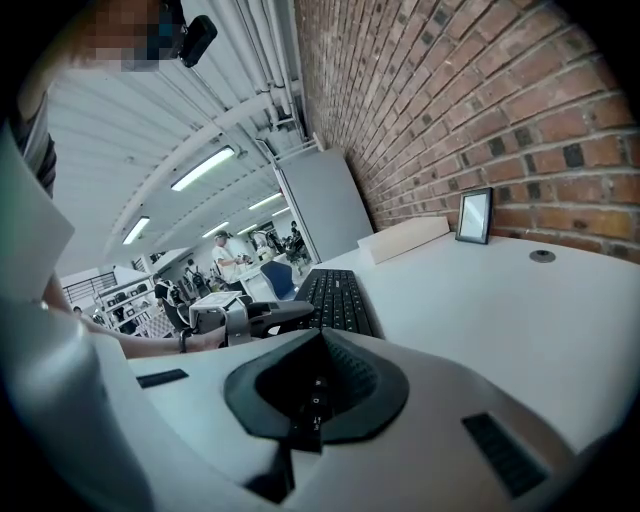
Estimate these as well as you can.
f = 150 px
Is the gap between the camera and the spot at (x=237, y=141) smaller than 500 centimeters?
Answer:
yes
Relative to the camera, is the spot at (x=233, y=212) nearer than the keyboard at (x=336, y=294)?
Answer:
no
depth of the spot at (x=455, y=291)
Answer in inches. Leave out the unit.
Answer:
8.6
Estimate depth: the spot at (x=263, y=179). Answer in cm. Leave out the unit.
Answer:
361.3
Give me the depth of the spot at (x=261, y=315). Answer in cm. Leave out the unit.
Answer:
21.4
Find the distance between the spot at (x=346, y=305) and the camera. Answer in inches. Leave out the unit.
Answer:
11.0
